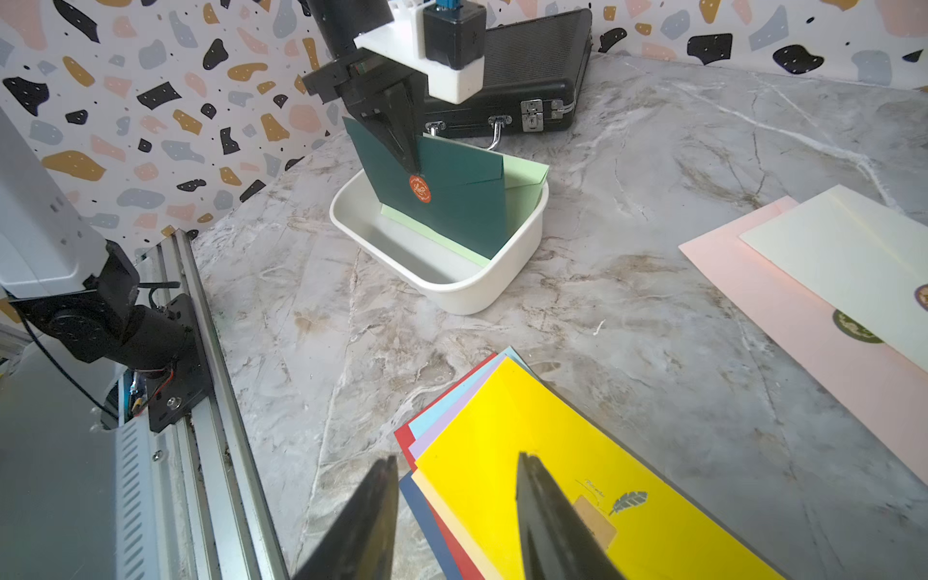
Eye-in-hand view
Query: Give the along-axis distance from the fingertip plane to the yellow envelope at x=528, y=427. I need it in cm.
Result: 11.5 centimetres from the fingertips.
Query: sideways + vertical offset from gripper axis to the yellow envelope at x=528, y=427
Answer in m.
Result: It's 0.052 metres right and 0.112 metres down in the gripper's frame.
